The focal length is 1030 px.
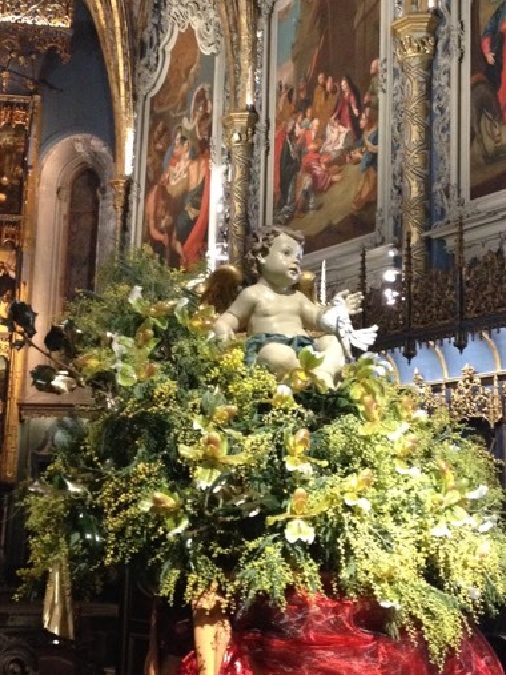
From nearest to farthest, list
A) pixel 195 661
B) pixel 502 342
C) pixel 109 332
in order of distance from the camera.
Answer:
1. pixel 195 661
2. pixel 109 332
3. pixel 502 342

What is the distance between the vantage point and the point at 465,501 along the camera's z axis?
250 centimetres

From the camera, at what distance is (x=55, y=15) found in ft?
48.6

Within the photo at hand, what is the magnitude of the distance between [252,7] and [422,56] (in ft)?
12.2

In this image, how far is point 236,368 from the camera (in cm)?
253

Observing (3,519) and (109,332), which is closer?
(109,332)

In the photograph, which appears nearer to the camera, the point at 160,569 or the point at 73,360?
the point at 160,569

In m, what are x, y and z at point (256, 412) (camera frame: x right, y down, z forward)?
(0.01, 0.18, 2.46)

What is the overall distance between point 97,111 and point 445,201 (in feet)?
27.2

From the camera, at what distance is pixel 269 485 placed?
225 cm

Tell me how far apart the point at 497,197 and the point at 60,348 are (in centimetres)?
674

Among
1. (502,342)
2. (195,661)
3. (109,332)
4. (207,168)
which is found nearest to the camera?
(195,661)

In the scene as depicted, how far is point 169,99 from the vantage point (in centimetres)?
1490

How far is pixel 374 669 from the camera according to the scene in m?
2.21

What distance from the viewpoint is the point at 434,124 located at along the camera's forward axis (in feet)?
32.8

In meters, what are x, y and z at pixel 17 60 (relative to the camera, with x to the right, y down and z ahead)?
(-3.66, -4.31, 16.01)

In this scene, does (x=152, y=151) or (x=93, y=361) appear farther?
(x=152, y=151)

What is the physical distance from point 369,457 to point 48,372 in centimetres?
91

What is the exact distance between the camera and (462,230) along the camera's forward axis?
28.6ft

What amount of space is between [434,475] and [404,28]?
842cm

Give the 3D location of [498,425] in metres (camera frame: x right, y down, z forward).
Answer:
(1.95, 0.70, 8.19)

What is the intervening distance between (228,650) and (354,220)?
8.87 m

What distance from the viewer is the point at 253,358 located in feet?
8.86
